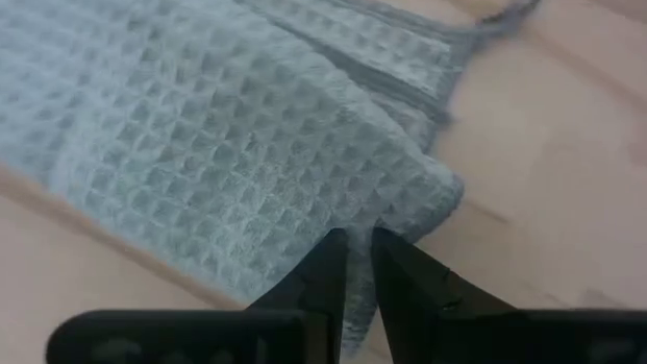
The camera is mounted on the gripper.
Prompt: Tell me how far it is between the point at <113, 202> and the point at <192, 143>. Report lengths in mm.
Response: The distance is about 35 millimetres.

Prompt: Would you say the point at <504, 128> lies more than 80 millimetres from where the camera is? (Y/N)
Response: Y

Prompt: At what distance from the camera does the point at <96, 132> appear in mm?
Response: It's about 114 millimetres away.

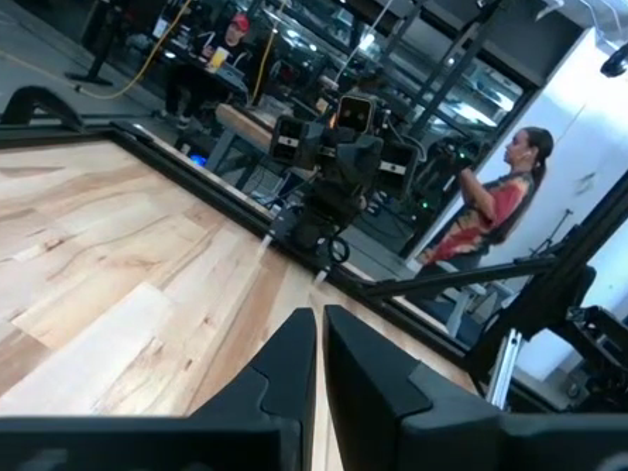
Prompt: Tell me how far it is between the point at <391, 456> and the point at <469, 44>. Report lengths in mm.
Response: The distance is about 4825 millimetres.

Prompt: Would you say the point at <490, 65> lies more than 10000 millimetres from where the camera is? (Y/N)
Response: N

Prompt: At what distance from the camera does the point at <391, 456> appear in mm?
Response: It's about 61 millimetres away.

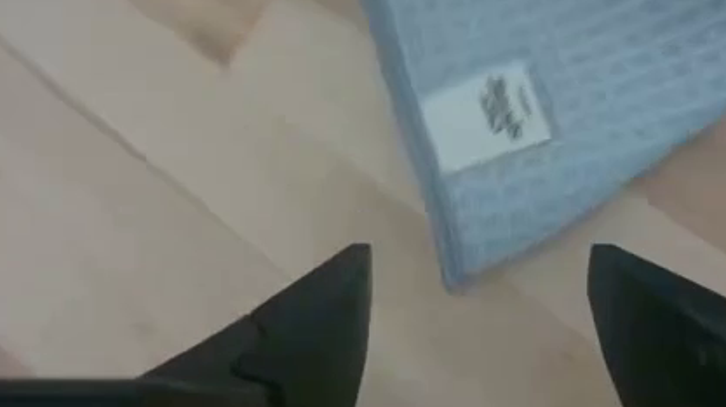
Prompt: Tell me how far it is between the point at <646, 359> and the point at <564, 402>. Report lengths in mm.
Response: The distance is about 95 millimetres.

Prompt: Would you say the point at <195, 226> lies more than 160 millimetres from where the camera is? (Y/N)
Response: Y

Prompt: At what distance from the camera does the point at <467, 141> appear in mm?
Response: It's about 174 millimetres away.

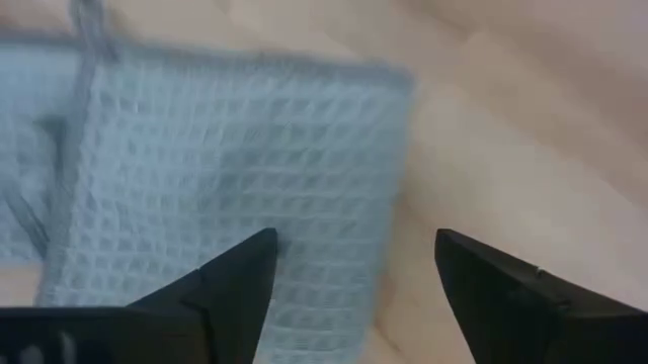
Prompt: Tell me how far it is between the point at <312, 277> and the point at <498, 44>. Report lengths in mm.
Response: The distance is about 122 millimetres.

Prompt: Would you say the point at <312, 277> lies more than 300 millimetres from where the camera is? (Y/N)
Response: N

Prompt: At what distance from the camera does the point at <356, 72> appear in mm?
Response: It's about 132 millimetres away.

